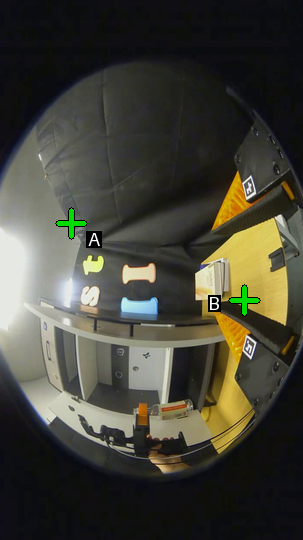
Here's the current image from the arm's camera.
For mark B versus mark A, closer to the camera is mark B.
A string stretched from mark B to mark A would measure 149 centimetres.
